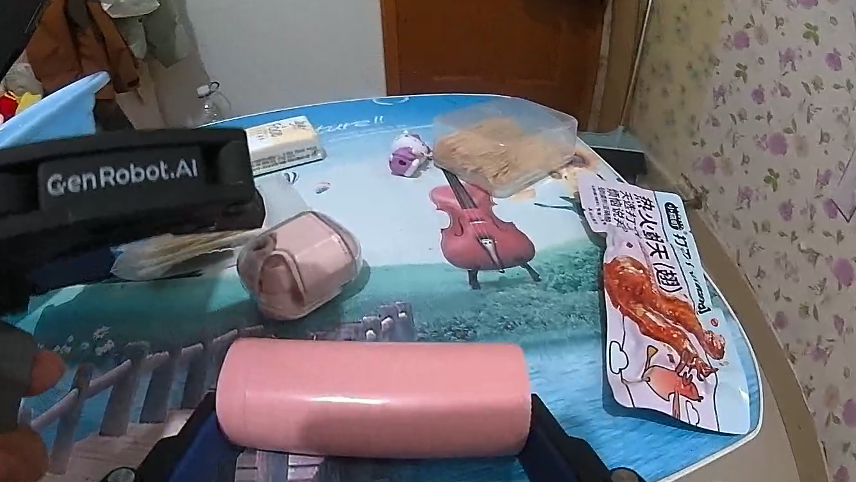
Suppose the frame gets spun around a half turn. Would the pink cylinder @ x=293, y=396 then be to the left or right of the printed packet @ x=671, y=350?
Right
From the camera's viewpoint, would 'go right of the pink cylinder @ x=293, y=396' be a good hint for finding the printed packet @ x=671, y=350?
Yes
